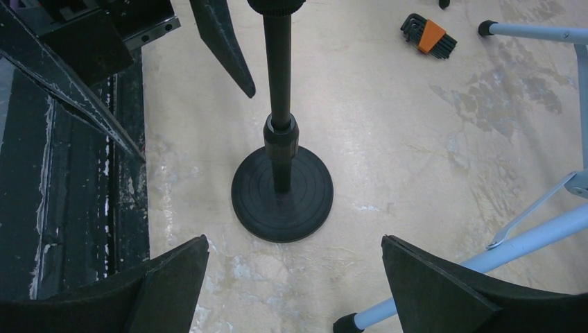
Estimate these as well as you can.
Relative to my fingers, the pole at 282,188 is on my left.
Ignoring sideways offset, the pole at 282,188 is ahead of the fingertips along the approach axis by 12.3 centimetres.
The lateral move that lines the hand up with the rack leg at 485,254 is 13.6 centimetres right.
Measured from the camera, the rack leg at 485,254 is 21.3 centimetres away.
